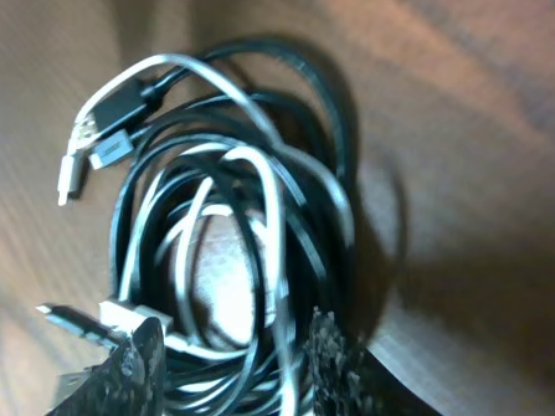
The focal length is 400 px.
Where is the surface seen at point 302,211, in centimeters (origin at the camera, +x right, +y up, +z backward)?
(0.6, -0.1, -11.0)

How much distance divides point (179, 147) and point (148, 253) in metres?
0.04

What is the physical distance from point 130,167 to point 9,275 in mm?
125

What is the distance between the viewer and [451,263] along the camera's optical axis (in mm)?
108

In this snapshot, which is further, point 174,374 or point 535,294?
point 174,374

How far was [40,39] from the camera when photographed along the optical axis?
0.651ft

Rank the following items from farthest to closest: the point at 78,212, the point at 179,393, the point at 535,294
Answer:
the point at 78,212 > the point at 179,393 > the point at 535,294

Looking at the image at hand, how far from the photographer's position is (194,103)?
5.59 inches

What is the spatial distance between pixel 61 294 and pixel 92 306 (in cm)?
2.5

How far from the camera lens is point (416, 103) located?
113mm

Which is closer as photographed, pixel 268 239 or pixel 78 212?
pixel 268 239

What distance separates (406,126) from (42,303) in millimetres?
188

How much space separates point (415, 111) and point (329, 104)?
0.02m

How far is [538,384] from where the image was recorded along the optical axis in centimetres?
9.9

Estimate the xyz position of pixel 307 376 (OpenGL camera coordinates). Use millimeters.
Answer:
(8, -46, -111)

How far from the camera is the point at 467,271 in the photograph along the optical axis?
0.11 metres

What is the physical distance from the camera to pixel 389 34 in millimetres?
116

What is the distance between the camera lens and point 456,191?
0.11m

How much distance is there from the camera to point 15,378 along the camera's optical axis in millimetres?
206

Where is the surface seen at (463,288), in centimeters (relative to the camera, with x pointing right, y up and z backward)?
(4.6, -2.0, -10.7)

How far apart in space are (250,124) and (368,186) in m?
0.04

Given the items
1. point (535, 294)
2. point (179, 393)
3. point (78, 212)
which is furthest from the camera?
point (78, 212)
